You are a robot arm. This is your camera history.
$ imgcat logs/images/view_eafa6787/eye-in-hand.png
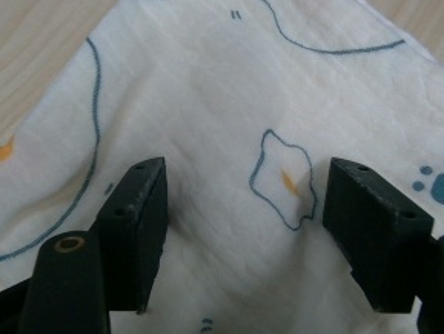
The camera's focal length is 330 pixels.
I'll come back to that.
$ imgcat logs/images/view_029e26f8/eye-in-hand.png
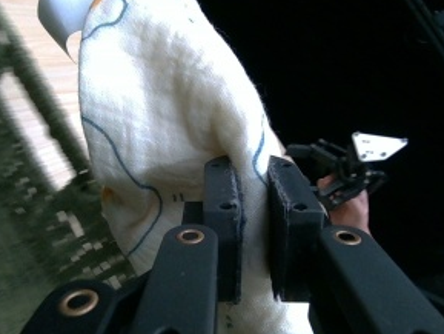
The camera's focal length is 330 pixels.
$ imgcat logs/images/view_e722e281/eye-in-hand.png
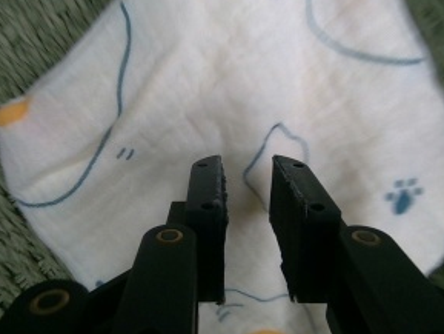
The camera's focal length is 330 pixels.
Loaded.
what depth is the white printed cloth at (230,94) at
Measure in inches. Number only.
4.5
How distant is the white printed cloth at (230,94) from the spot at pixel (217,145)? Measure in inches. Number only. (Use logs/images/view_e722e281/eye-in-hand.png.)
0.7
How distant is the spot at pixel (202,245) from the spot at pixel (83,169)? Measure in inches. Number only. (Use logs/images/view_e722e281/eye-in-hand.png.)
2.2
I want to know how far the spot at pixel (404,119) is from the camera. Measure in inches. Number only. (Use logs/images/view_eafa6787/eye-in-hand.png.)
4.2
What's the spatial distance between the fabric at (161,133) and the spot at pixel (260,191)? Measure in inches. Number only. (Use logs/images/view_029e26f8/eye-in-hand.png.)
1.6
